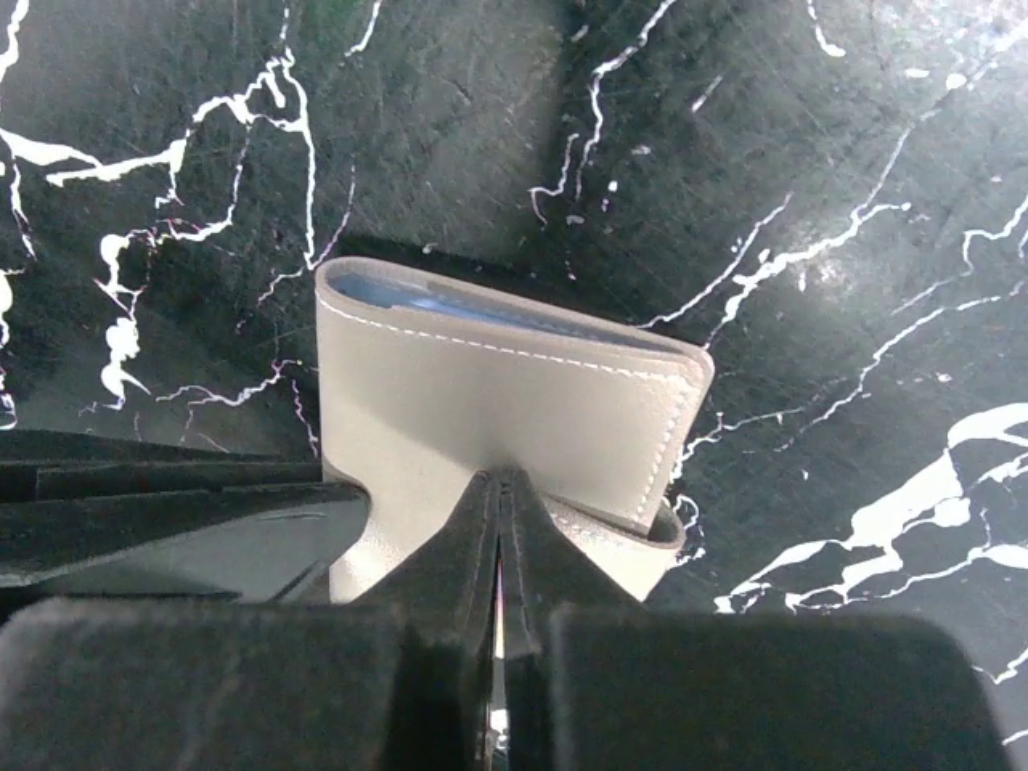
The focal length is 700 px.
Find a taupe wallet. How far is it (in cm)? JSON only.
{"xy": [476, 378], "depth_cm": 13.8}
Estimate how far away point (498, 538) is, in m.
0.105
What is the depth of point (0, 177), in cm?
14.7
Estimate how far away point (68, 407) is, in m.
0.191
